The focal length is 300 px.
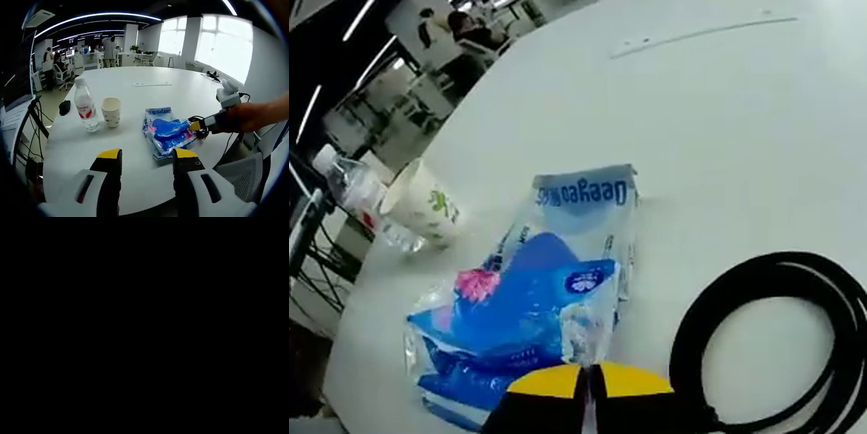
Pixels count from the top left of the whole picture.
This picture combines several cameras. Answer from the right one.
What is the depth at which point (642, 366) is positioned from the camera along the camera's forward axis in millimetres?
141

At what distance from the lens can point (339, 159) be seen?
0.838 ft

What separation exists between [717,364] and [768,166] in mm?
133

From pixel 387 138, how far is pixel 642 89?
4805mm

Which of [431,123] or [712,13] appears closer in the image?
[712,13]

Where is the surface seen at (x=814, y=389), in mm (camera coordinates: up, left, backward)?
(-75, -102, -82)

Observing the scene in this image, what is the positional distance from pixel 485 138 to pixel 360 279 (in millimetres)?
329

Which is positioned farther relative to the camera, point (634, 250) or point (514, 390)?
point (634, 250)

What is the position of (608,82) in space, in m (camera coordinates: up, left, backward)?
(0.172, -0.039, -0.355)

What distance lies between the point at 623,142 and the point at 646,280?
0.139m

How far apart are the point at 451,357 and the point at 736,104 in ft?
0.937

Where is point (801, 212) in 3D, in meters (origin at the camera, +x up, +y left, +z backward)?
(0.003, -0.133, -0.142)

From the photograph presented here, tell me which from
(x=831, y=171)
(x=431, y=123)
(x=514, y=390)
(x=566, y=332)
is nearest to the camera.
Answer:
(x=514, y=390)

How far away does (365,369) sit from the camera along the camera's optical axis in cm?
25.9

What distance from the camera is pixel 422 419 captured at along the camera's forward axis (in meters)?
0.181

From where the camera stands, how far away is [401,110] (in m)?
3.711

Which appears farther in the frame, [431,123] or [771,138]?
[431,123]

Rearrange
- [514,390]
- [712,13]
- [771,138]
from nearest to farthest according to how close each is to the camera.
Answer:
1. [514,390]
2. [771,138]
3. [712,13]

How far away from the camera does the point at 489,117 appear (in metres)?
0.498

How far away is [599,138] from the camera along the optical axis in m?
0.286

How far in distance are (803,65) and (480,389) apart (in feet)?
1.230

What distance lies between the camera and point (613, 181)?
7.70 inches

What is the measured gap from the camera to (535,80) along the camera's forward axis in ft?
1.647
